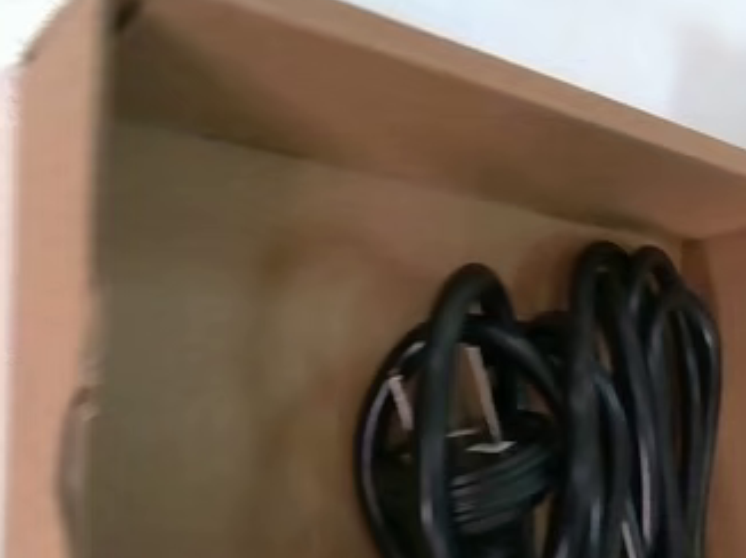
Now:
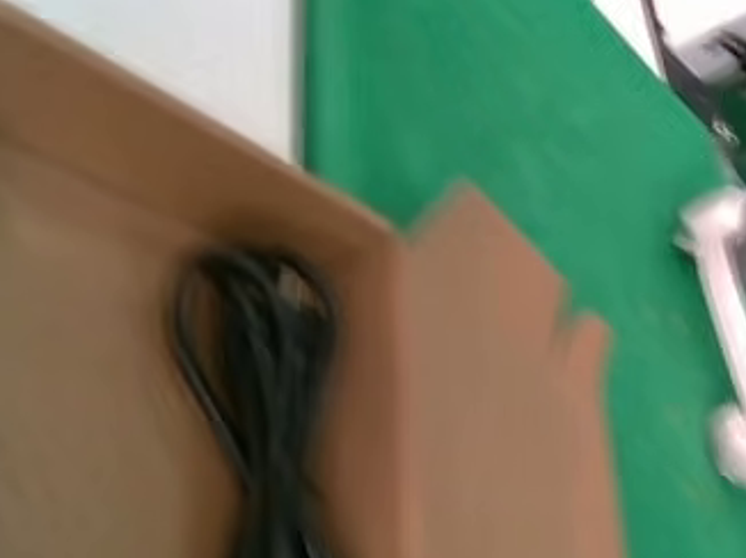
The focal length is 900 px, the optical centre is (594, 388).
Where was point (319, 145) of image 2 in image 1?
out of view
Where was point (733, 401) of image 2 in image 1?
out of view
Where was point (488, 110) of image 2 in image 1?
out of view
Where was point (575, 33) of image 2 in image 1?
out of view
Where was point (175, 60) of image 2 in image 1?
out of view
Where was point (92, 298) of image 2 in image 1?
out of view
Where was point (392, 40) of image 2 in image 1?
out of view
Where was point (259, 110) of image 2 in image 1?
out of view
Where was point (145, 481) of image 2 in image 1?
out of view
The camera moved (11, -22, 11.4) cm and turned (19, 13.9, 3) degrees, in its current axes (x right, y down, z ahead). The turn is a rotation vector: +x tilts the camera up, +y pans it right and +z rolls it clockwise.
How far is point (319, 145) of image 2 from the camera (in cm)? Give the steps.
Match in image 1: out of view, so can't triangulate
Estimated depth ≈ 42.3 cm
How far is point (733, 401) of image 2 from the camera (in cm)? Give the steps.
Match in image 1: out of view, so can't triangulate
Estimated depth ≈ 77.0 cm
